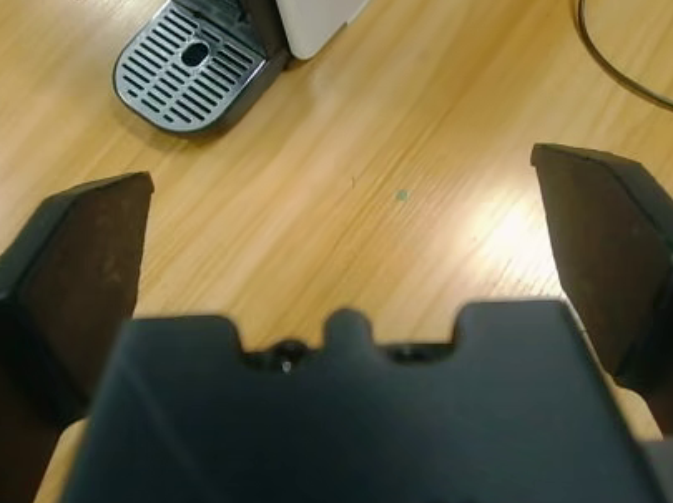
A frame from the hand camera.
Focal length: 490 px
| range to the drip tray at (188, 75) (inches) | 12.3 |
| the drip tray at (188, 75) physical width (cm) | 8.5 |
